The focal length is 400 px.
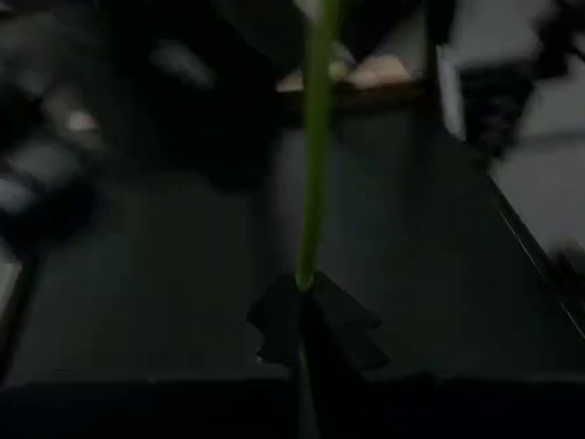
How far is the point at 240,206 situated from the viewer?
0.666 meters

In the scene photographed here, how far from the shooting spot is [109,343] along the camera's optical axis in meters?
0.514

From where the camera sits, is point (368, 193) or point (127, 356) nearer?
point (127, 356)

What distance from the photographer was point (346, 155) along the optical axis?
730 mm

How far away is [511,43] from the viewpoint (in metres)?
2.672

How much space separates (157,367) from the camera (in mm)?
487

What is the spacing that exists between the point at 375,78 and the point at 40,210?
0.836 m

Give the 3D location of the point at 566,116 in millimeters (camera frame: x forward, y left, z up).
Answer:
(2102, -1401, 529)

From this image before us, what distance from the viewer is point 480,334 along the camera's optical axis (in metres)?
0.491

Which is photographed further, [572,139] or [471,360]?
[572,139]

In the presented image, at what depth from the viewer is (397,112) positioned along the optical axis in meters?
0.806

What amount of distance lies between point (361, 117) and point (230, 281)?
439mm

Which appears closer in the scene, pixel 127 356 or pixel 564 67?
pixel 127 356

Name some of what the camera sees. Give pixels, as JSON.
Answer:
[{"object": "stalk", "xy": [315, 146]}]

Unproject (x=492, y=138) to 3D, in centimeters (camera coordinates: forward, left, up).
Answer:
(85.9, -42.2, 17.2)

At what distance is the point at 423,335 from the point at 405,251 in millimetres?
129

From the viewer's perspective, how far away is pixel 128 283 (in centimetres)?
57.7

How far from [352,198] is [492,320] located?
270 millimetres
